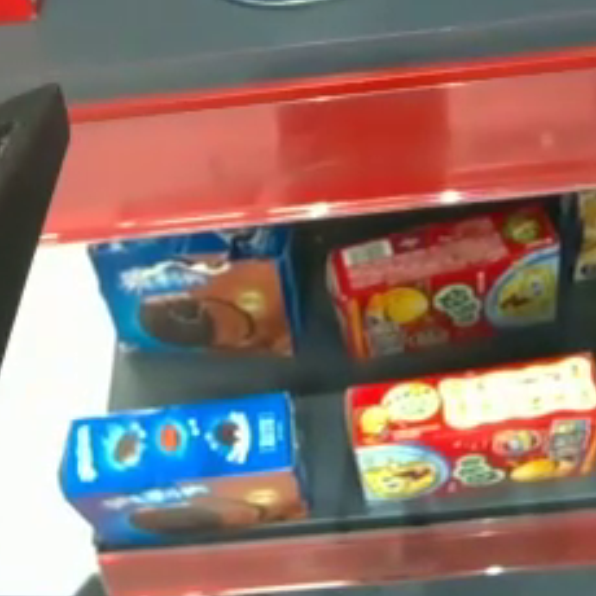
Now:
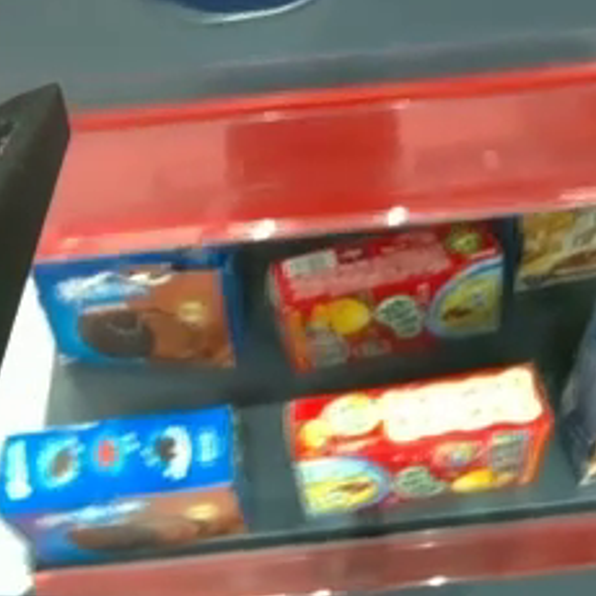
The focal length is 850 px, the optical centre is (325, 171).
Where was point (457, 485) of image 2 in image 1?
[516, 474]
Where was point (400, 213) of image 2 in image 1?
[453, 195]
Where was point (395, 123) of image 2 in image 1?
[445, 104]
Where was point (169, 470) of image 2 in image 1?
[231, 454]
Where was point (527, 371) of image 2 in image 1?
[585, 360]
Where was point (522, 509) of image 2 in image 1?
[582, 498]
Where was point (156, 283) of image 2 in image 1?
[216, 273]
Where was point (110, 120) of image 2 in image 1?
[162, 105]
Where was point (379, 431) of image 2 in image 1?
[438, 418]
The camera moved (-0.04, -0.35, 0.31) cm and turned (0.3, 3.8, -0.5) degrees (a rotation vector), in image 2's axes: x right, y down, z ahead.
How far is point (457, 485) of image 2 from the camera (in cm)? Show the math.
Match in image 1: (516, 474)
Lens distortion: small
Without the rotation = (516, 474) rotated by (-0.3, -3.8, 0.5) degrees = (455, 477)
Parallax in y = 477 - 485 = -8 px, too small to triangulate
Depth ≈ 49.7 cm
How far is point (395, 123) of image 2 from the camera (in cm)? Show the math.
Match in image 1: (445, 104)
Lens distortion: small
Without the rotation = (445, 104) rotated by (-0.3, -3.8, 0.5) degrees = (388, 110)
Parallax in y = 110 - 123 = -13 px
Pixels from centre = 110 - 171 = -61 px
Depth = (focal length · move down - pixels from centre · move ahead) / parallax = (850 · (-0.35) - (-61) · 0.31) / (-13) = (-297.5 - (-18.91)) / (-13) = -278.59 / (-13) = 21.4 cm
